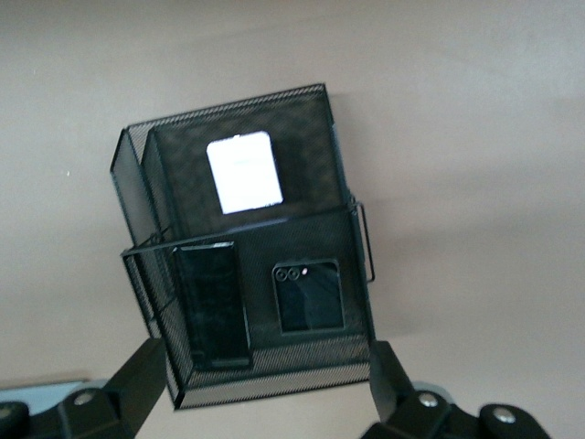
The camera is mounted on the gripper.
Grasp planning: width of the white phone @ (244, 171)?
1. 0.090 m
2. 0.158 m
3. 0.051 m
1.
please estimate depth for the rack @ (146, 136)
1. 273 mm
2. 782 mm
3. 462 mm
3.
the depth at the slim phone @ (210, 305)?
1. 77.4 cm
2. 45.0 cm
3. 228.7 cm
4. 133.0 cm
2.
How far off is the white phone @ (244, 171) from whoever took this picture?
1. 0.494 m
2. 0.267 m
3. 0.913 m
1.
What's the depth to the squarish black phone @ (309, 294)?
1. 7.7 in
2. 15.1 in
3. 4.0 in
2.
